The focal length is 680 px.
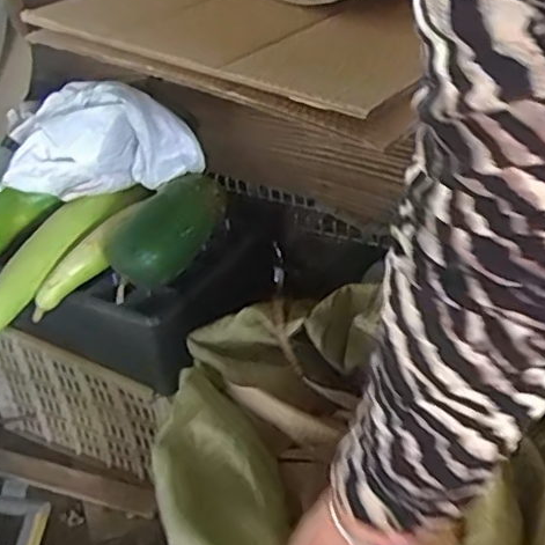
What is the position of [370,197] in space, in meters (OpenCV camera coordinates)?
(0.139, -0.106, 0.956)

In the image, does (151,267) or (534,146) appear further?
(151,267)

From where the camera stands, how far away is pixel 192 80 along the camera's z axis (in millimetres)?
558

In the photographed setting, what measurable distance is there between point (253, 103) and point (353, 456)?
0.269m

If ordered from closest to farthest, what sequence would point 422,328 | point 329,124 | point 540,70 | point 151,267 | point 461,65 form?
1. point 540,70
2. point 461,65
3. point 422,328
4. point 329,124
5. point 151,267

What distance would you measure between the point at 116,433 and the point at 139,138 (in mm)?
466

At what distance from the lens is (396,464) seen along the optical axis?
0.411 metres

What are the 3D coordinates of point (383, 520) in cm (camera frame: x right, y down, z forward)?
(6.9, 15.4, 43.5)

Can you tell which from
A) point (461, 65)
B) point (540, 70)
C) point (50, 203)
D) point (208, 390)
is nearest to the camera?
point (540, 70)

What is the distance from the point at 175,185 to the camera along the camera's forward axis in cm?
96.2

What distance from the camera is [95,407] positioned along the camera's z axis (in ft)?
3.494

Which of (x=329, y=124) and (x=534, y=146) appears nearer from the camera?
(x=534, y=146)

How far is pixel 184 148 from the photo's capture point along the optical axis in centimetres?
99.2

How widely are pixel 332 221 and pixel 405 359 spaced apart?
25.79 inches

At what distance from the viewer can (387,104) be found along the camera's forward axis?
473mm

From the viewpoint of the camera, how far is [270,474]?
619 mm

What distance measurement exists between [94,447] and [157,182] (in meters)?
0.463

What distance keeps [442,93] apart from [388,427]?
0.740 feet

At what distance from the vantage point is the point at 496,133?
22.2cm

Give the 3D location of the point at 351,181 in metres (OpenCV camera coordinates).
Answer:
(0.113, -0.131, 0.969)

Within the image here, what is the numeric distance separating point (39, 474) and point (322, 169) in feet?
2.214

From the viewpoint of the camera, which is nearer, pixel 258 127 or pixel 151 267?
pixel 151 267

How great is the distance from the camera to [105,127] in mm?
910
